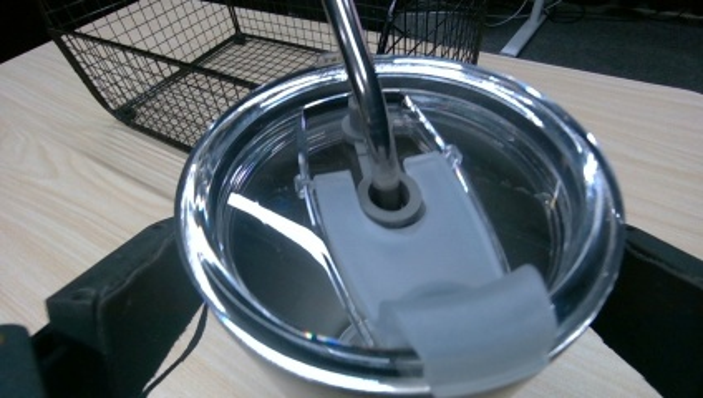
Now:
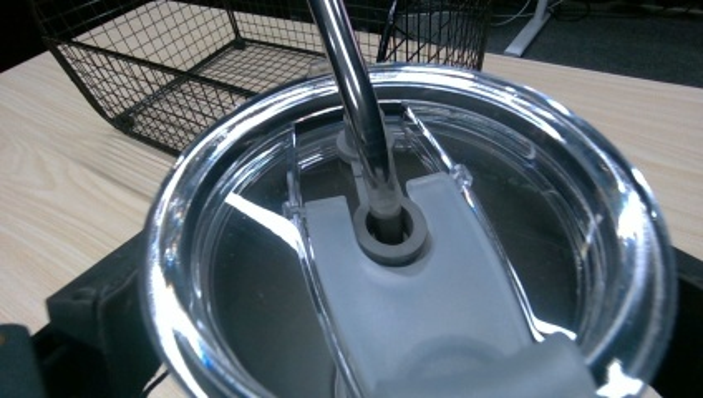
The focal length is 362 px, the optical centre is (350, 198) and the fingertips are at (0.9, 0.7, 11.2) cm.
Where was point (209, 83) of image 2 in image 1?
[214, 75]
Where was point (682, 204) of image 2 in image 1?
[662, 199]
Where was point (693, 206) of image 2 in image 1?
[673, 200]
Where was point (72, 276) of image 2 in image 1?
[77, 261]
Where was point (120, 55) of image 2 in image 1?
[125, 47]
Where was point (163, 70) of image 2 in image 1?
[168, 62]
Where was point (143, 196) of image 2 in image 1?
[146, 186]
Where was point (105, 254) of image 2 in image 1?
[108, 247]
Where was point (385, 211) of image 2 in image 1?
[385, 183]
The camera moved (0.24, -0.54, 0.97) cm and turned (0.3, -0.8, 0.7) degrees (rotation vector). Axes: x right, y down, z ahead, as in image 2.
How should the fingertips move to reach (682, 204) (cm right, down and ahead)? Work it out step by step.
Same point in image 1: (662, 199)
Lens distortion: small, but the shift is too small to rely on once the turn is undone
Estimated depth: about 25.0 cm
Right of the camera: about 23.1 cm
Down from the camera: about 0.4 cm
From the fingertips = (right, down, depth) - fingertips = (23.1, 0.4, 25.0) - (0.9, 0.7, 11.2) = (22.2, -0.3, 13.8) cm
Between the fingers? no
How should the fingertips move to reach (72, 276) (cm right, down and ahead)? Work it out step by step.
Same point in image 1: (77, 261)
Lens distortion: small, but the shift is too small to rely on once the turn is undone
Estimated depth: about 26.0 cm
Right of the camera: about -20.3 cm
Down from the camera: about 5.6 cm
From the fingertips = (right, down, depth) - fingertips = (-20.3, 5.6, 26.0) - (0.9, 0.7, 11.2) = (-21.2, 4.9, 14.8) cm
Between the fingers? no
